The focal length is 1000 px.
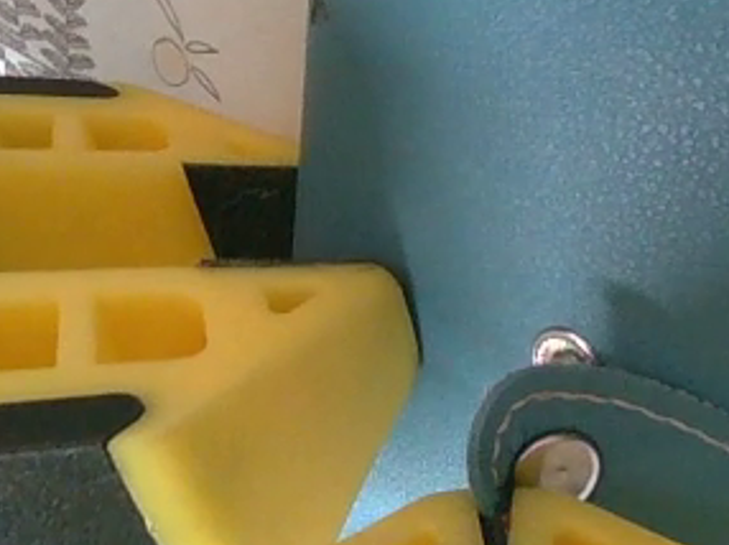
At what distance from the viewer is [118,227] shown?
0.126m

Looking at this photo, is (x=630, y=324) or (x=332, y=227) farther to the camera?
(x=332, y=227)

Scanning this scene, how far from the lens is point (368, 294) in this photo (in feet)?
0.349

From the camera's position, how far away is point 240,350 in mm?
95

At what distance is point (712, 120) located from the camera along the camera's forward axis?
0.077m

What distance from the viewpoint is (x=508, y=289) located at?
0.100m

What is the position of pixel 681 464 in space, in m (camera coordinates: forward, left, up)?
(0.088, -0.028, -0.017)

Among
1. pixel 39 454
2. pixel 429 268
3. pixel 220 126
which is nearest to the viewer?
pixel 39 454

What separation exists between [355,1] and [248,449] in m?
0.045

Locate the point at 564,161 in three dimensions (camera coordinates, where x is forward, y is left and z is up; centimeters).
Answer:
(8.9, -1.8, 1.0)

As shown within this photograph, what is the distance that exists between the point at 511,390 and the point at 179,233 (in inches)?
2.07

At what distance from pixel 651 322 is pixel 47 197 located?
72 mm

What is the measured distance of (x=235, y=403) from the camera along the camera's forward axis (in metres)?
0.090

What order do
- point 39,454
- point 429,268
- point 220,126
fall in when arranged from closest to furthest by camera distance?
point 39,454 → point 429,268 → point 220,126

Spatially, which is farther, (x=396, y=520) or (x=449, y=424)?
(x=449, y=424)

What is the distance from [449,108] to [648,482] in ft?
0.129

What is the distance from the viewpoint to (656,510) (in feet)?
0.296

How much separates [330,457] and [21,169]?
5.0cm

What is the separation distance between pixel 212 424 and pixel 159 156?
46 mm

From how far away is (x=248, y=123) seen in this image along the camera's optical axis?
14.9 centimetres

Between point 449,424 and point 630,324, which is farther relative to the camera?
point 449,424

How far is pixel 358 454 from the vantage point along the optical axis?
108 mm

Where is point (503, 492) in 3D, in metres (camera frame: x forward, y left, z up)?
(0.093, -0.013, -0.020)
